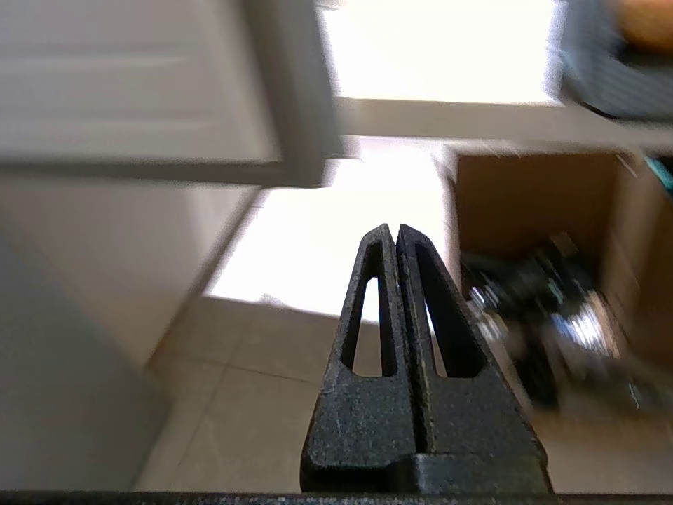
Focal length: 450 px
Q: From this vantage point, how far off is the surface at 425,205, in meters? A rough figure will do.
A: Depth: 1.38 m.
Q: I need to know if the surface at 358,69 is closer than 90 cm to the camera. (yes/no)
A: Yes.
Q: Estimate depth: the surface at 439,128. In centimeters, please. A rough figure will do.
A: 35 cm from the camera.
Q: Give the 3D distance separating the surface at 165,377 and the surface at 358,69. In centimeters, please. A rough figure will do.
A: ~100 cm
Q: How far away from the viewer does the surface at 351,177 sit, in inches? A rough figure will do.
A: 60 in from the camera.
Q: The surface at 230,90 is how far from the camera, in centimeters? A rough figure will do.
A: The surface at 230,90 sits about 29 cm away.
